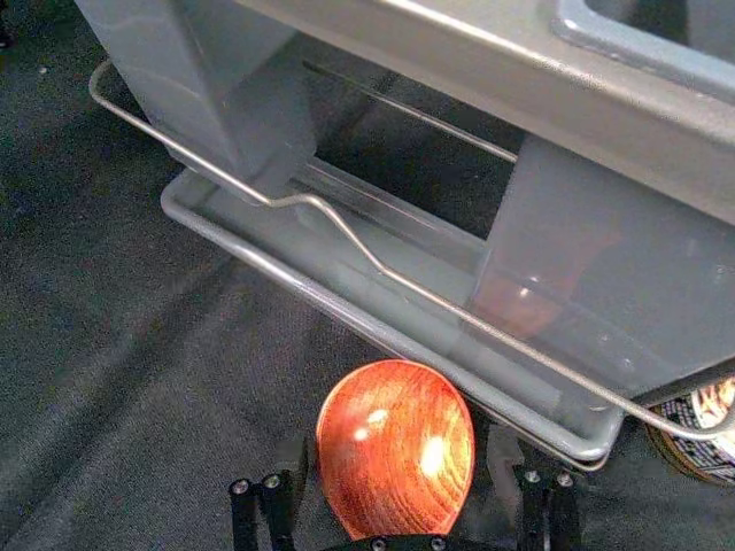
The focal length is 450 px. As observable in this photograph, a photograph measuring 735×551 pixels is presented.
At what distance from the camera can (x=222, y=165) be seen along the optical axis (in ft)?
0.575

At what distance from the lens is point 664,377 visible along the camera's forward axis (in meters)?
0.118

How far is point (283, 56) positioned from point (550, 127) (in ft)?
0.384

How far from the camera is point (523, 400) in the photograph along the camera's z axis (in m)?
0.187

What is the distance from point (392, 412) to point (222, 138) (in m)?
0.119

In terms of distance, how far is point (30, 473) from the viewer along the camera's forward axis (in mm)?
194

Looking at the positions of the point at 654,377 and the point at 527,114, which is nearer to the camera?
the point at 527,114

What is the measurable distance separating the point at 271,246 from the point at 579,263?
0.163 m

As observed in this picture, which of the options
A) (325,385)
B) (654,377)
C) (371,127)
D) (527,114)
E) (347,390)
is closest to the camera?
(527,114)

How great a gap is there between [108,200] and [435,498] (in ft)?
0.742

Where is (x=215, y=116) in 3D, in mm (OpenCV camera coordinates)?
(-50, -53, 149)

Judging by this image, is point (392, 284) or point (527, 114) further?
point (392, 284)

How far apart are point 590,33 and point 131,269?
0.756 ft

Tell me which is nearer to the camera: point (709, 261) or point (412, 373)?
point (709, 261)

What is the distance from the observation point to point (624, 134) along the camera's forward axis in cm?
6.2

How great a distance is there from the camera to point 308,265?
22.6 centimetres

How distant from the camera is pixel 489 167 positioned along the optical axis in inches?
10.36

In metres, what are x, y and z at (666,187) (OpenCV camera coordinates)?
(0.043, -0.013, 0.064)

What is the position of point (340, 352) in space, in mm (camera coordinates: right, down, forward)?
(-12, 36, 211)

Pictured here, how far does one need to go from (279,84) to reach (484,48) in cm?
11.5

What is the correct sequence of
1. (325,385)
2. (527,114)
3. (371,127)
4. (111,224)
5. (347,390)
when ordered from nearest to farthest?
(527,114), (347,390), (325,385), (111,224), (371,127)

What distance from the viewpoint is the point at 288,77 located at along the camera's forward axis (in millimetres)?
163

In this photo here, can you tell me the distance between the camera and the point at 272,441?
19.6cm
